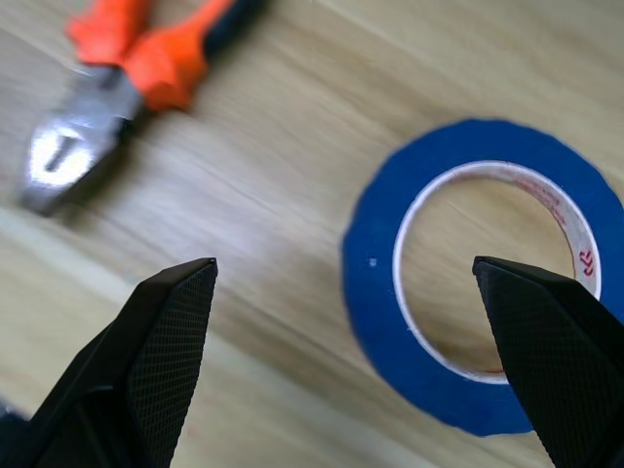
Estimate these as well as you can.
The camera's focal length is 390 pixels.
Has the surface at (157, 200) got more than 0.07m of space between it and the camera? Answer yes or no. Yes
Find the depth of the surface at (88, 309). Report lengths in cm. About 14.0cm
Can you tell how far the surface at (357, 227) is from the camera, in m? About 0.155m
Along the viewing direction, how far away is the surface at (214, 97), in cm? About 15.4cm
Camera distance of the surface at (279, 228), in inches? About 6.0in
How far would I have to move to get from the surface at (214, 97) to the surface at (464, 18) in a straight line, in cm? About 12.1cm
